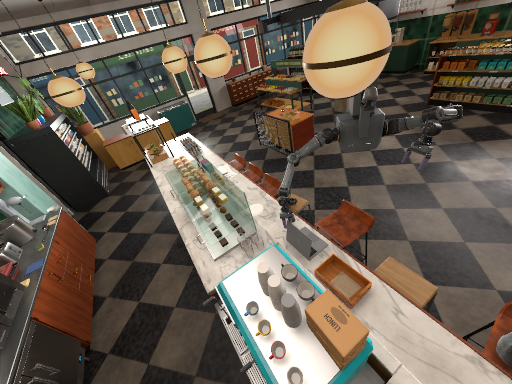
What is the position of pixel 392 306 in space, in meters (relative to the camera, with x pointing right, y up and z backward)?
(0.855, -0.717, -1.296)

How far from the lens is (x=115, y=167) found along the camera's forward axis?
21.361ft

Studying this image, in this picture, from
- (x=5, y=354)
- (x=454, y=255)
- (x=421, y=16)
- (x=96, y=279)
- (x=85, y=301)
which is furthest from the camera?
(x=421, y=16)

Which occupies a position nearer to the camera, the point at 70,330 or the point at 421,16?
the point at 70,330

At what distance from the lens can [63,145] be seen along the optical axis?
4263mm

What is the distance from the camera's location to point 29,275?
2.216 m

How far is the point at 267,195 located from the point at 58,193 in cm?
498.6

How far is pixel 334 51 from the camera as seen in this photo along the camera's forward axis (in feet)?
2.755

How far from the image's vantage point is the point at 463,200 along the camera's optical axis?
9.308 feet

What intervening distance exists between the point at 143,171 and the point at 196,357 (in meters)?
5.055

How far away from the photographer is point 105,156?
6.331 metres

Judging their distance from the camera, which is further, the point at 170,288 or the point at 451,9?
the point at 451,9

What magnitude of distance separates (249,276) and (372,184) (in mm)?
3032

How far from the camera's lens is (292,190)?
3785 mm

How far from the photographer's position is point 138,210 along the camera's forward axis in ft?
14.350

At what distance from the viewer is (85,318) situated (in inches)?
97.06

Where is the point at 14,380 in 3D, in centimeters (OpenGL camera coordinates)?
(-174.1, -135.9, -149.2)

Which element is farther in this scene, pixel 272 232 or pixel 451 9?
pixel 451 9

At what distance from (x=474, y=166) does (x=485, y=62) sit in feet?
8.294

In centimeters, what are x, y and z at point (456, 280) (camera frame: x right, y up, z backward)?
(205.8, -90.9, -212.4)

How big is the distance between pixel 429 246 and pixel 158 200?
4.678 metres

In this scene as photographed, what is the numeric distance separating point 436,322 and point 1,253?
4.055 meters

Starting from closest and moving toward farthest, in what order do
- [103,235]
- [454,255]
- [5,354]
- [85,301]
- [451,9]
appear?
[5,354] → [454,255] → [85,301] → [103,235] → [451,9]
